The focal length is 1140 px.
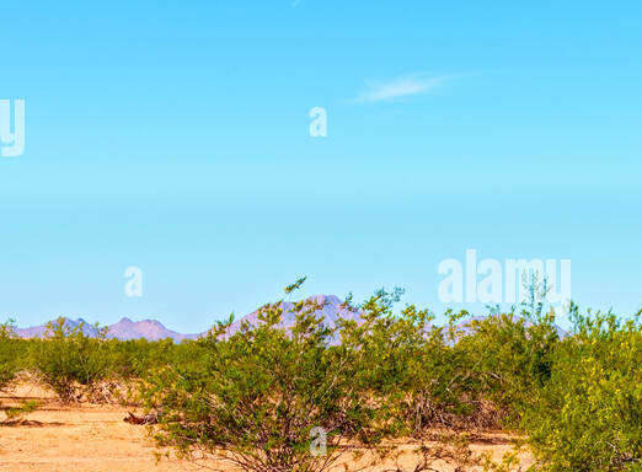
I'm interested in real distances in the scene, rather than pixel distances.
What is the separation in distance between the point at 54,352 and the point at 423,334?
69.3 feet

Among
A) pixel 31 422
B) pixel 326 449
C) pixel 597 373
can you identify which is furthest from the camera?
pixel 31 422

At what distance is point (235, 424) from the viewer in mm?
18090

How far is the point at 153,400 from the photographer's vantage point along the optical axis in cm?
1849

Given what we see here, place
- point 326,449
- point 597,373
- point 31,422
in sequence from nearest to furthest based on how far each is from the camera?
point 597,373 → point 326,449 → point 31,422

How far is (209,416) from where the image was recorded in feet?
59.5

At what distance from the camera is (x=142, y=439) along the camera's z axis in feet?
87.4

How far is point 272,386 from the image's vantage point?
18.1 metres

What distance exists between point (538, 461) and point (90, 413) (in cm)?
2166

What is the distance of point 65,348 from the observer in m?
39.0

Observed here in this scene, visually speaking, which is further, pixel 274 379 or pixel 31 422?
pixel 31 422

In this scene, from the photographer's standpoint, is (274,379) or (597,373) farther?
(274,379)

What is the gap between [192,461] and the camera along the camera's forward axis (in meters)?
19.6

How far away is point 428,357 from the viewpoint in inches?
814

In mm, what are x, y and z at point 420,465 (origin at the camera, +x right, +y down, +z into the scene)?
(1614, 3796, 18732)

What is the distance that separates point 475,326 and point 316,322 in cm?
1282

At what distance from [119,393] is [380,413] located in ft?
76.5

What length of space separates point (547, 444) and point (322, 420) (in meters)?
4.67

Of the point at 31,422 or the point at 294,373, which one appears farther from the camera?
the point at 31,422

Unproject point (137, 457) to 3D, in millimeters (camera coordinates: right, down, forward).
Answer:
(-3695, 4531, 23810)

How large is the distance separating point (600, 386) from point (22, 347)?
99.9 ft

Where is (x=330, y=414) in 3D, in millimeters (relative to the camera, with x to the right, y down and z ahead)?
(141, 2824, 18089)

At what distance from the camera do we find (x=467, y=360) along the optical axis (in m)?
24.9
